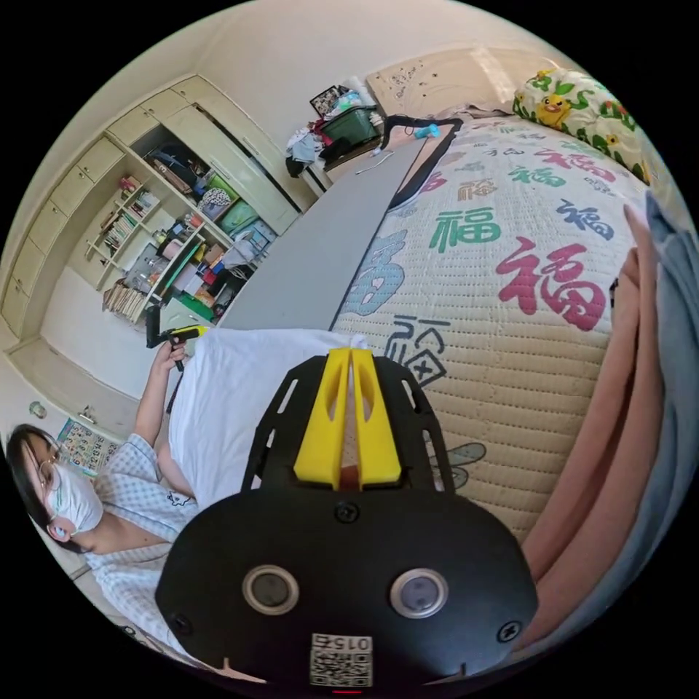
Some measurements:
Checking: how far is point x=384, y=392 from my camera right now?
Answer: 3.4 in
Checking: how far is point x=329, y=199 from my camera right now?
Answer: 29.0 in
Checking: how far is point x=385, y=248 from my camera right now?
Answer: 13.1 in
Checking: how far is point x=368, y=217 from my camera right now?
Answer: 16.9 in
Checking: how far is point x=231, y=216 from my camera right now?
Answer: 78.2 in
